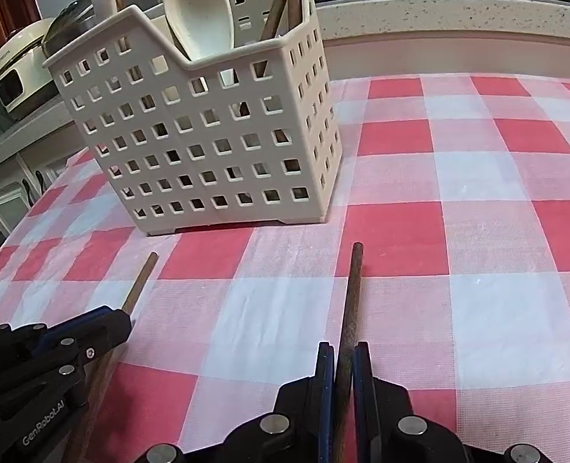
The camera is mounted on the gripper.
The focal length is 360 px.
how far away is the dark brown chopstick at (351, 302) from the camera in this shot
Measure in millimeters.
159

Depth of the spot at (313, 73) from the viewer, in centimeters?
19.0

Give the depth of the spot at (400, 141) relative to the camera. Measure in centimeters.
26.1

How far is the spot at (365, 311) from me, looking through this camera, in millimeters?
157

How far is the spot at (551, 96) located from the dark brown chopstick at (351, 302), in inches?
12.5

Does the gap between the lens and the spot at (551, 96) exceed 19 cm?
yep

